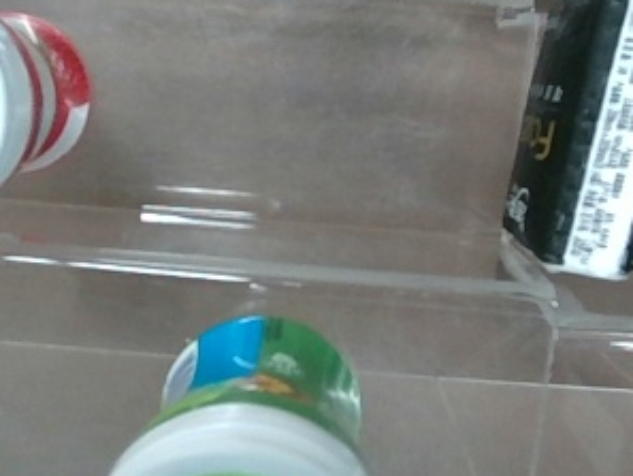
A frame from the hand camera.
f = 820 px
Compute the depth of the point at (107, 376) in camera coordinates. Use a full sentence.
Measured from the camera, the point at (107, 376) is 22.1 cm away.
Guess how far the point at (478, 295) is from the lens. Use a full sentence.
The point at (478, 295) has a depth from the camera of 22.3 cm.
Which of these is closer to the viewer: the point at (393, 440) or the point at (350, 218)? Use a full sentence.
For the point at (393, 440) versus the point at (350, 218), closer to the camera is the point at (393, 440).
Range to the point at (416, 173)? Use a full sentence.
The camera is separated from the point at (416, 173) by 31.7 cm.
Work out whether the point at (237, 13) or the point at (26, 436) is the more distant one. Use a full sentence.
Of the point at (237, 13) and the point at (26, 436), the one with the larger depth is the point at (237, 13).
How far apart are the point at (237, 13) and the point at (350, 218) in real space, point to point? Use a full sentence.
A straight line from the point at (237, 13) to the point at (350, 218) would be 9.0 cm long.
